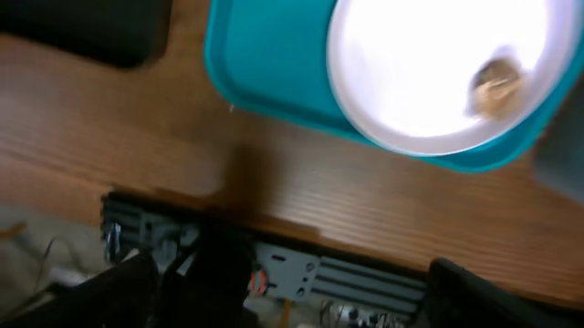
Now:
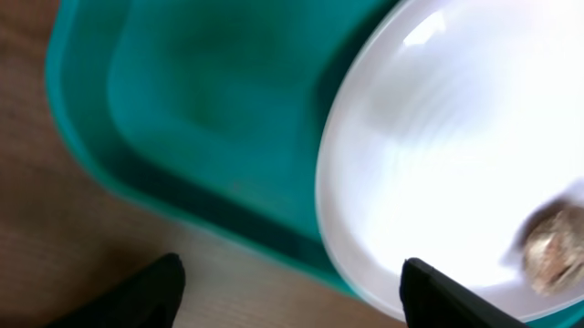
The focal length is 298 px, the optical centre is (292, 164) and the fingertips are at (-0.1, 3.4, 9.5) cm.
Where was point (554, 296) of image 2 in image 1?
[501, 122]
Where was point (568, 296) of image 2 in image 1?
[510, 119]
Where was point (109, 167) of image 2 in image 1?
[231, 89]
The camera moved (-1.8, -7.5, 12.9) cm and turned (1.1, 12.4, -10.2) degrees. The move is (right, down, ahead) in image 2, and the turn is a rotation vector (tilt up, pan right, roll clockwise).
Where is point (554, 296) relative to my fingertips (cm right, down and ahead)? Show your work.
Same point in image 1: (501, 122)
Lens distortion: small
Without the rotation = (501, 122) rotated by (-1.1, -12.4, 10.2) degrees = (419, 160)
Parallax in y = 160 − 296 = -136 px
Pixels from centre = 160 − 164 = -4 px
Depth = (focal length × move down − pixels from centre × move ahead) ÷ parallax = (298 × (-7.5) − (-4) × 12.9) ÷ (-136) = (-2235 − (-51.6)) ÷ (-136) = -2183.4 ÷ (-136) = 16.1 cm
Right of the camera ≈ 14.3 cm
Down from the camera ≈ 7.2 cm
Offset = (right, down, depth) − fingertips = (14.3, 7.2, 16.1) − (-0.1, 3.4, 9.5) = (14.4, 3.8, 6.6) cm
Between the fingers? no
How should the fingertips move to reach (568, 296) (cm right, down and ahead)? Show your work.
Same point in image 1: (510, 119)
Lens distortion: small
Without the rotation = (510, 119) rotated by (-1.1, -12.4, 10.2) degrees = (427, 159)
Parallax in x = 427 − 568 = -141 px
Pixels from centre = 427 − 292 = 135 px
Depth = (focal length × move right − pixels from centre × move ahead) ÷ parallax = (298 × (-1.8) − 135 × 12.9) ÷ (-141) = (-536.4 − 1741.5) ÷ (-141) = -2277.9 ÷ (-141) = 16.2 cm
Right of the camera ≈ 15.1 cm
Down from the camera ≈ 7.3 cm
Offset = (right, down, depth) − fingertips = (15.1, 7.3, 16.2) − (-0.1, 3.4, 9.5) = (15.2, 3.9, 6.7) cm
Between the fingers? no
